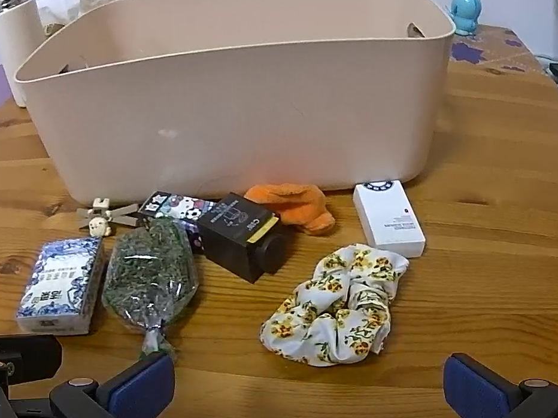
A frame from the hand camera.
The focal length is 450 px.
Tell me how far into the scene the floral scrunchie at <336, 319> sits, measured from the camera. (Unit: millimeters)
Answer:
Roughly 221 millimeters.
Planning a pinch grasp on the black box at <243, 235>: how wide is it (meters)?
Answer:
Roughly 0.056 meters.
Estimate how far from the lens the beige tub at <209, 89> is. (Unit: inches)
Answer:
Roughly 9.2 inches.
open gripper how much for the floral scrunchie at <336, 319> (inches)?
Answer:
Roughly 2.1 inches.
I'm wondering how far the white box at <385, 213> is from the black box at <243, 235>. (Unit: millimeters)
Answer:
Roughly 92 millimeters.
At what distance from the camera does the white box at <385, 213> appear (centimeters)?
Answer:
Roughly 27.9 centimeters.
